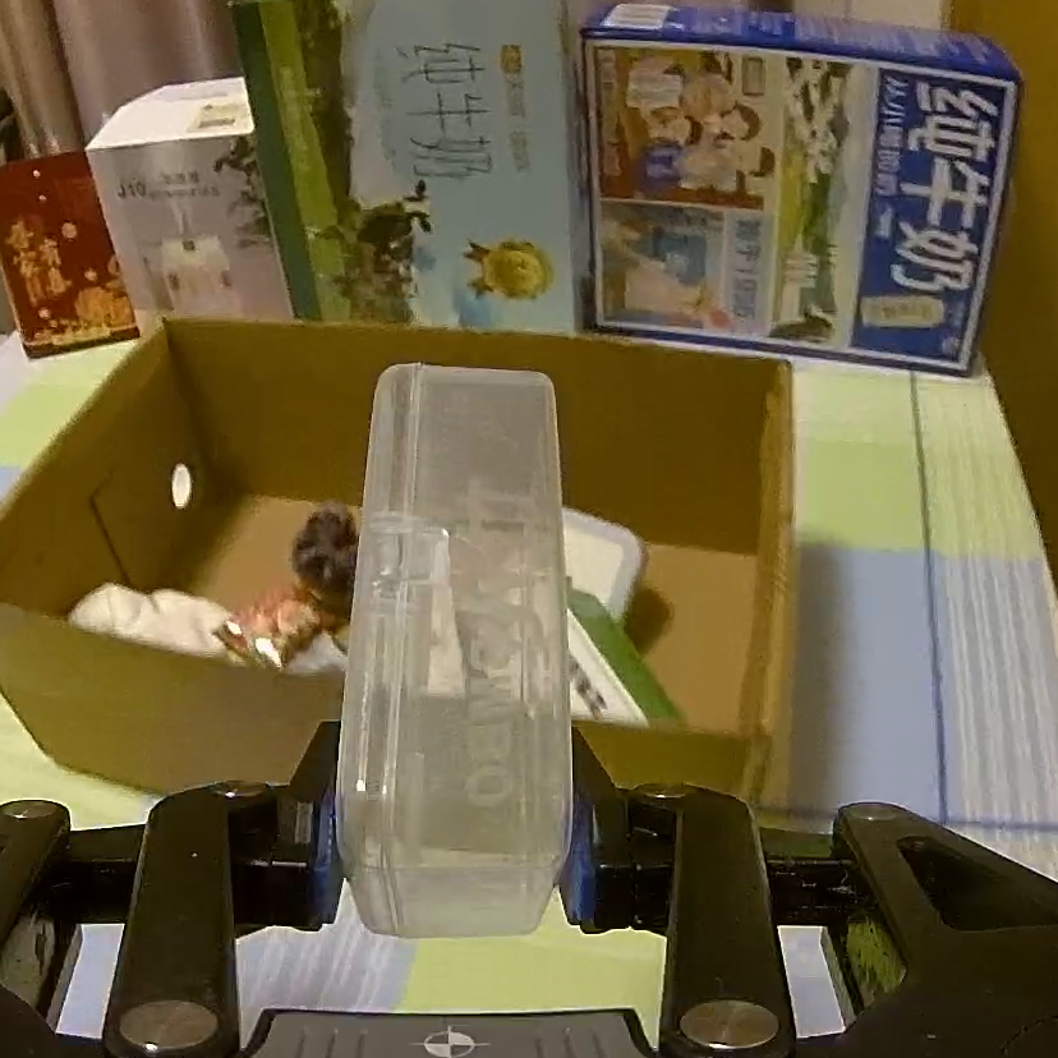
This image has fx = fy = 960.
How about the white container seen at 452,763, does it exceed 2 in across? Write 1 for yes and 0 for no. 0
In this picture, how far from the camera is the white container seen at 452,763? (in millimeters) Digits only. 107
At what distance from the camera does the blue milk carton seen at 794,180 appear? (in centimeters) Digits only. 56.5
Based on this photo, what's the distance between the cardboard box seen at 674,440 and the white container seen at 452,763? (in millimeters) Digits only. 387
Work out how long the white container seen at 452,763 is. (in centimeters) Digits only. 8.0
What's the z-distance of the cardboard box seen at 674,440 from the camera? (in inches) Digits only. 18.5
